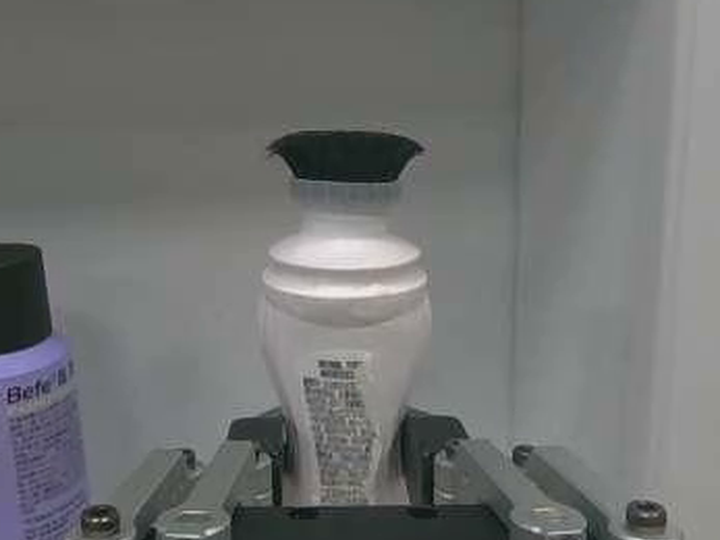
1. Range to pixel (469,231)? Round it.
Around 33 centimeters
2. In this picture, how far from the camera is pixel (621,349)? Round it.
Around 25 centimeters
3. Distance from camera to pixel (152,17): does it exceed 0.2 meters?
Yes
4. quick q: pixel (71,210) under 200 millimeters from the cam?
No
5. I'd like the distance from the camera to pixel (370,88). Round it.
Around 30 centimeters
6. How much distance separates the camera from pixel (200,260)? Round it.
Around 31 centimeters
